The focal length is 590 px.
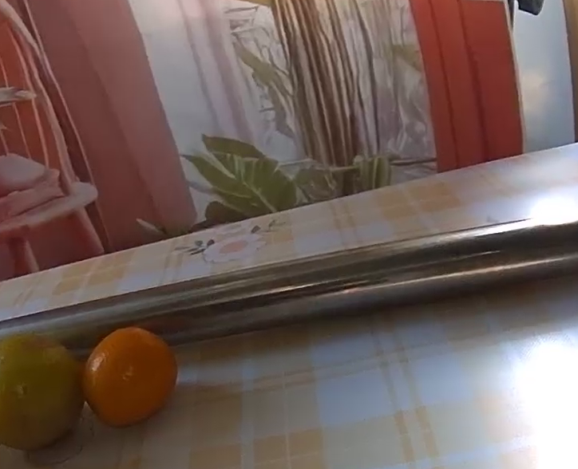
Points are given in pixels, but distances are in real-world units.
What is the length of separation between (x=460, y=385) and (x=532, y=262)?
74 mm

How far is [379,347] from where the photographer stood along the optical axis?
0.243m

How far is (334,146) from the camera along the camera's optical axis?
2.180 feet

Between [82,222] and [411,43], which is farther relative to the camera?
[82,222]

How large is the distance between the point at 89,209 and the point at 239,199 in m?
0.186

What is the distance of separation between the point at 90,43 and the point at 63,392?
1.669 ft

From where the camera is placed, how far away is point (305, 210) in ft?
1.319

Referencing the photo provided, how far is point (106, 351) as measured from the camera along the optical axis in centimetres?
22.2

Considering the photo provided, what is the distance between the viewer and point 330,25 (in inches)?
23.94

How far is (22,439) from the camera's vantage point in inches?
8.21

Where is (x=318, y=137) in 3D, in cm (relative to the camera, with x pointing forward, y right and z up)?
(66.2, 3.4, 10.8)

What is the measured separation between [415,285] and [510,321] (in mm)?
44

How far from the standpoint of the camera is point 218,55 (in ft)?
2.063

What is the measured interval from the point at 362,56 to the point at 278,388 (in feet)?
1.535

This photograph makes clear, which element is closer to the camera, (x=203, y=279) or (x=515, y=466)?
(x=515, y=466)

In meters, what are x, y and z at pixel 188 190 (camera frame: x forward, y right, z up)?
(0.704, -0.117, 0.053)

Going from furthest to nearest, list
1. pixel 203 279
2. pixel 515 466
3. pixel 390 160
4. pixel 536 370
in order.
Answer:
pixel 390 160
pixel 203 279
pixel 536 370
pixel 515 466

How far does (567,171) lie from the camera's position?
1.244 feet

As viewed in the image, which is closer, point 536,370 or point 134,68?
point 536,370

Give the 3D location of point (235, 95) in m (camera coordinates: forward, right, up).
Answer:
(0.648, -0.054, 0.154)

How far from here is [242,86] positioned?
64.4 cm

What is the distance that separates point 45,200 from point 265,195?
27.1 centimetres

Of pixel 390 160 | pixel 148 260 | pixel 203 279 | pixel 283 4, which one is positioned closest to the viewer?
pixel 203 279
